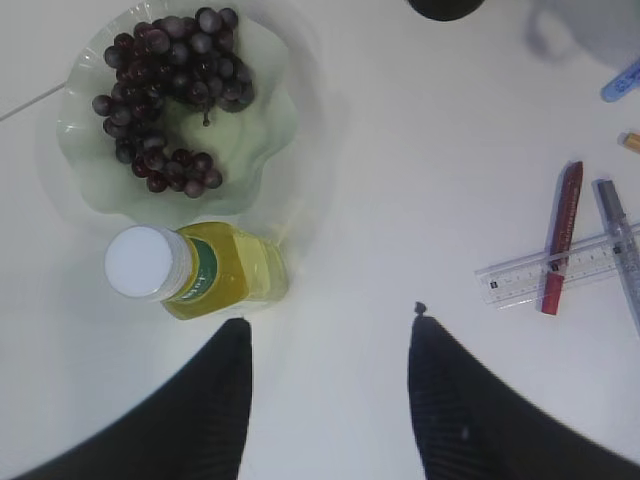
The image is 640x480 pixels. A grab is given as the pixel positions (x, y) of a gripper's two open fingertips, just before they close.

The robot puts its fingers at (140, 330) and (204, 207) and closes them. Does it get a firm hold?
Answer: Yes

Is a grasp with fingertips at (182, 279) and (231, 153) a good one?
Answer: No

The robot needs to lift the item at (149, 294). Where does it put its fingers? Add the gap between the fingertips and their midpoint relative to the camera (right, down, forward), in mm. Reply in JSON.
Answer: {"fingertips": [[158, 320], [177, 213]], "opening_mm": 62, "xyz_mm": [-89, 25, 286]}

